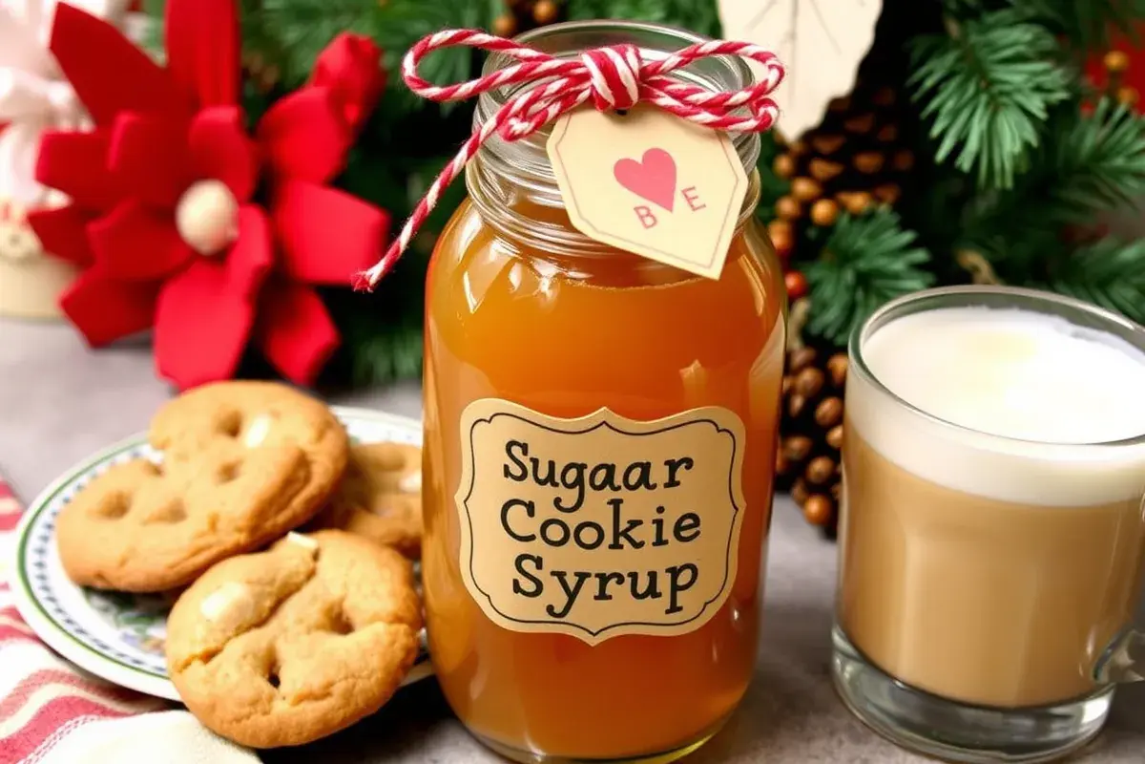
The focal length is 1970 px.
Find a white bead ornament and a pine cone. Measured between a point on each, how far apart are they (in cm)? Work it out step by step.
White bead ornament: at (207, 217), depth ~ 75.2 cm
Pine cone: at (812, 435), depth ~ 70.3 cm
Offset in the image plane ~ 23.9 cm
Depth offset = 75.2 - 70.3 = 4.9 cm
Straight-line distance = sqrt(offset in the image plane**2 + depth offset**2) = sqrt(23.9**2 + 4.9**2) = 24.4 cm
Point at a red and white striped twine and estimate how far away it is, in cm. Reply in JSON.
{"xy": [572, 92], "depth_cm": 53.7}
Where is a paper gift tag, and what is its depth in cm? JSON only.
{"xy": [649, 184], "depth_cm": 53.3}
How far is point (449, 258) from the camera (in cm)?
57.4
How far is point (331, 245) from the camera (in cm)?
75.2
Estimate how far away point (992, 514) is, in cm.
58.2
